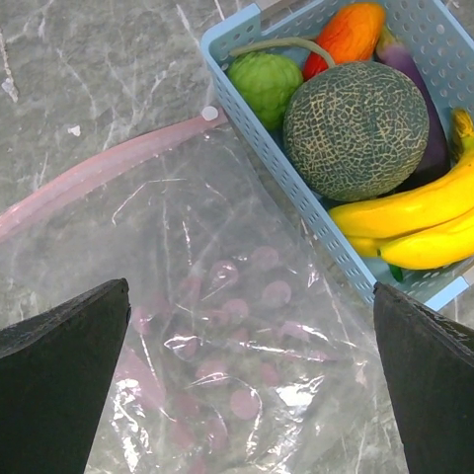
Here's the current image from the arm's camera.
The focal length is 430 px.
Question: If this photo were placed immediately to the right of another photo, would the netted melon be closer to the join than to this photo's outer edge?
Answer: No

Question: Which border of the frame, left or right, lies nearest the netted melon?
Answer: Right

